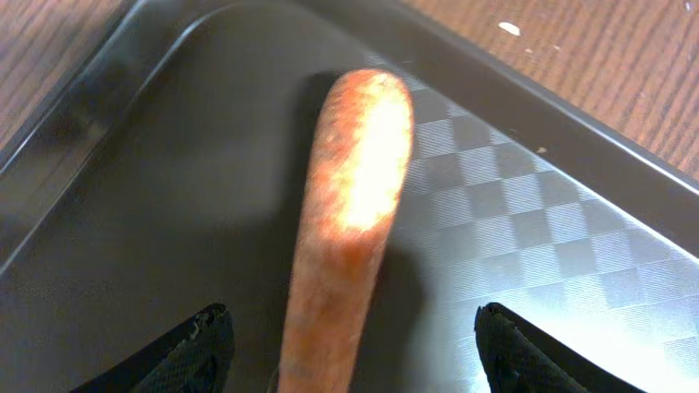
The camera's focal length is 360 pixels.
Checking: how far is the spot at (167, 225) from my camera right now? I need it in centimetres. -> 12.6
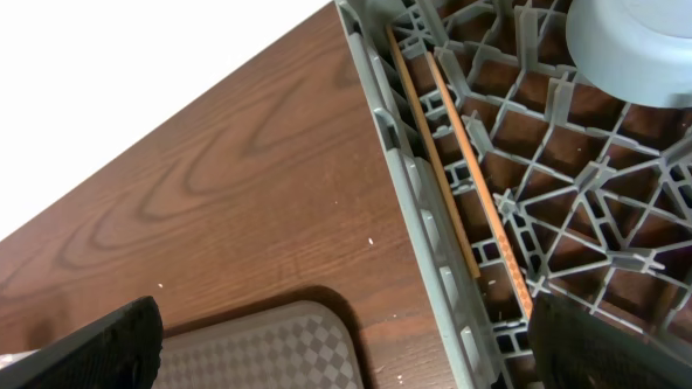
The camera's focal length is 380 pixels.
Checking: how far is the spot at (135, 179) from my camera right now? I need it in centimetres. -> 52.6
